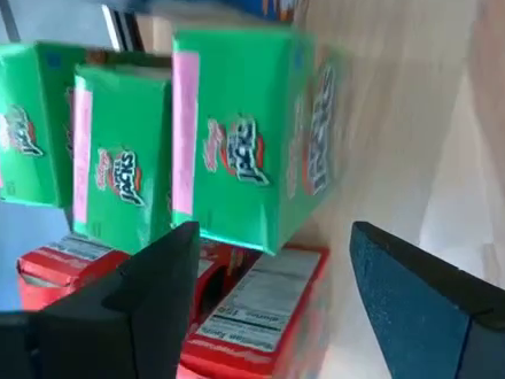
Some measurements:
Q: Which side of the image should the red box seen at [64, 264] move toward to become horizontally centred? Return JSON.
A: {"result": "right"}
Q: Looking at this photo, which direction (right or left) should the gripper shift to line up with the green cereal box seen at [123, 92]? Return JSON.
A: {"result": "left"}
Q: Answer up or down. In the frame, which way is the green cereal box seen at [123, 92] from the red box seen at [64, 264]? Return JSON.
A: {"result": "up"}
